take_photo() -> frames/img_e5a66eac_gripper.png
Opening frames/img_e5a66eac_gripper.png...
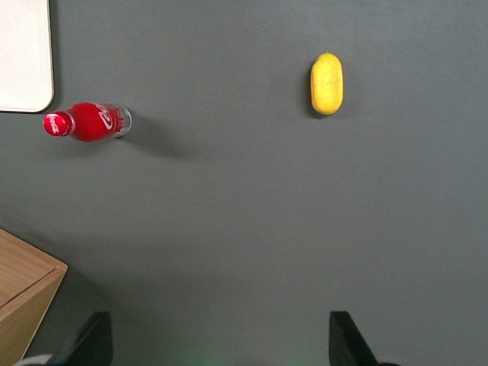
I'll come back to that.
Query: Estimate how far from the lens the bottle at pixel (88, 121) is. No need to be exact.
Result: 46 cm, roughly.
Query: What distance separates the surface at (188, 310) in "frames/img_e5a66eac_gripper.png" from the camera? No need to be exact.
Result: Approximately 64 cm.
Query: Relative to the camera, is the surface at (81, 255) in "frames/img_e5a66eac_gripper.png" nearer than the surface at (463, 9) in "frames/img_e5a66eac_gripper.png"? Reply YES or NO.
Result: NO
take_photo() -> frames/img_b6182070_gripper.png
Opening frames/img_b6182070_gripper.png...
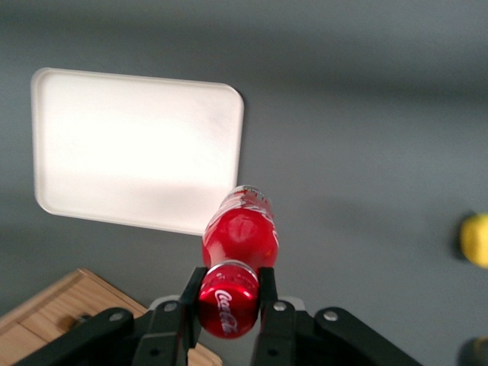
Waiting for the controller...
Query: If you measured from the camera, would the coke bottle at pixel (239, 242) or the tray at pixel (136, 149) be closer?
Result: The coke bottle is the nearer one.
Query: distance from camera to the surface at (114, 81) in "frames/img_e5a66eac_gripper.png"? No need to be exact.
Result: Somewhere near 57 cm.
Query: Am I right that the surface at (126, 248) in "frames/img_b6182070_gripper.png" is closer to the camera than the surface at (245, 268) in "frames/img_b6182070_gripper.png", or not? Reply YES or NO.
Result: NO
